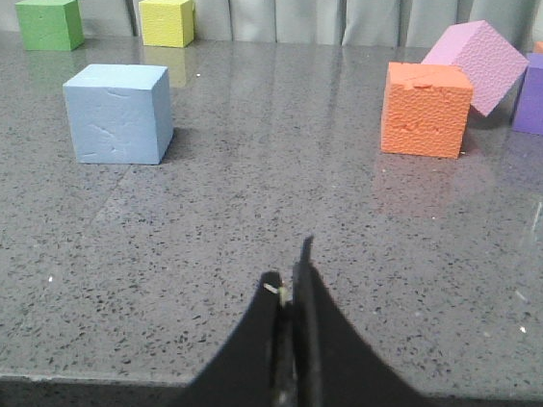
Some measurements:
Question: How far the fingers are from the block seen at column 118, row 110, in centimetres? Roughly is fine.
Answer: 26

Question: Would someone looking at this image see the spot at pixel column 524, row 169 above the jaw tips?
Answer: yes

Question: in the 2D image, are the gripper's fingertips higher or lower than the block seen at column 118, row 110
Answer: lower

